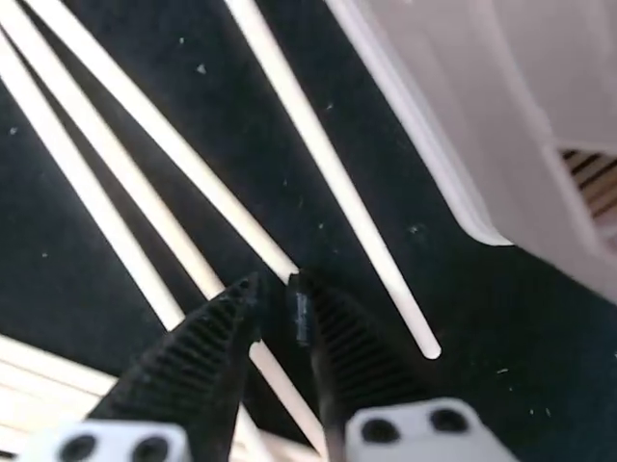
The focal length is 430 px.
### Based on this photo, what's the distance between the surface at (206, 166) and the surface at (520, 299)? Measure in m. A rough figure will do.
About 0.10 m.

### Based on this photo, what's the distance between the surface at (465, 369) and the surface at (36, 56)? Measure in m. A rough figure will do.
About 0.15 m.

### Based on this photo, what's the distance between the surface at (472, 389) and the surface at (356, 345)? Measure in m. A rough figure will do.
About 0.07 m.

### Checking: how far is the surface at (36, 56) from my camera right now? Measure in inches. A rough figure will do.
About 4 in.

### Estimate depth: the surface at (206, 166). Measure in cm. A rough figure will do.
About 12 cm.

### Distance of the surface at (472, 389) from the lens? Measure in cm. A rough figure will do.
About 14 cm.

